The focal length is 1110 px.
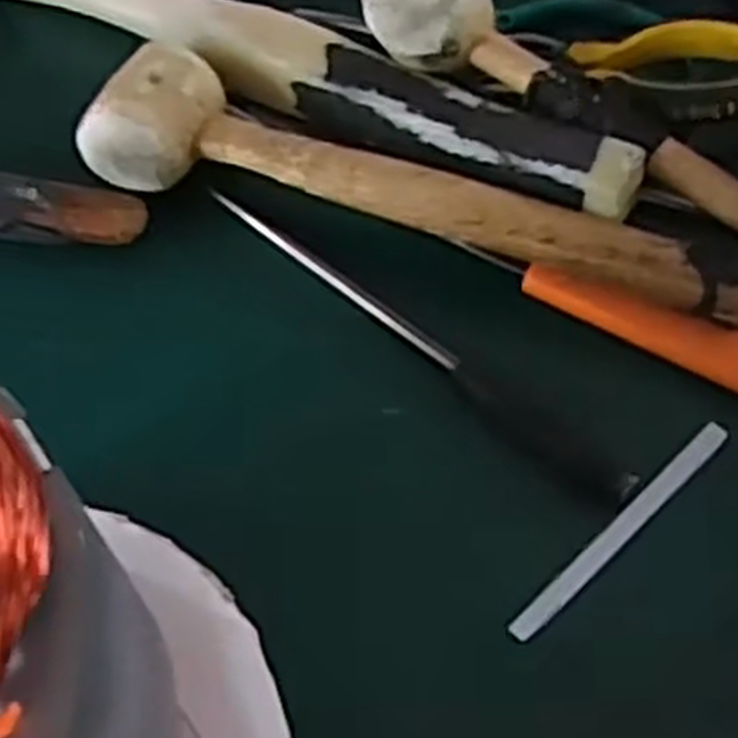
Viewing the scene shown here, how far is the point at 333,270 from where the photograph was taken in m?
0.438

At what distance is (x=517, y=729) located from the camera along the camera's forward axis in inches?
15.15

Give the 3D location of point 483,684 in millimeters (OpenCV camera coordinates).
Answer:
(41, 112, 391)

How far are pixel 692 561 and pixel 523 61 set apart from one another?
20.9cm

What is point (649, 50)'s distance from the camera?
48.1cm

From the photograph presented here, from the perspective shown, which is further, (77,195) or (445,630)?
(77,195)

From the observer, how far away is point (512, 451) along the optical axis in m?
0.406

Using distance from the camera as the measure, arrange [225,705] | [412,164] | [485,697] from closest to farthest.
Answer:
[225,705]
[485,697]
[412,164]

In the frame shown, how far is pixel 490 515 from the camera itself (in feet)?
1.325

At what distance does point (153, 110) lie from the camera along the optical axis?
434mm

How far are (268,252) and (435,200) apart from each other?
7.2cm

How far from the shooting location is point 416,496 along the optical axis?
0.404 meters

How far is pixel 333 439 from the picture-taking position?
0.405m

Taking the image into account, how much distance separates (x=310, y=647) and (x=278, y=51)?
238 mm

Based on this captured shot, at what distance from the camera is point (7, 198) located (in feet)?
1.469

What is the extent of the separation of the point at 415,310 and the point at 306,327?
4.2 centimetres

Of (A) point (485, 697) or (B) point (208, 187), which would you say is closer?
(A) point (485, 697)

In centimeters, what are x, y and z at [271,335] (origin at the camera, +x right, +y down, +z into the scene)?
(-3.7, -1.3, 42.4)

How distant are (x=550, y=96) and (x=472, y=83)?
1.50 inches

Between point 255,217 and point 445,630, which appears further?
point 255,217

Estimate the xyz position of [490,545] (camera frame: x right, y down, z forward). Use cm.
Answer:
(4.4, 6.5, 40.2)

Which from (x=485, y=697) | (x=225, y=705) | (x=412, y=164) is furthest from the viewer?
(x=412, y=164)

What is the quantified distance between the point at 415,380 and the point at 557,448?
2.30 inches
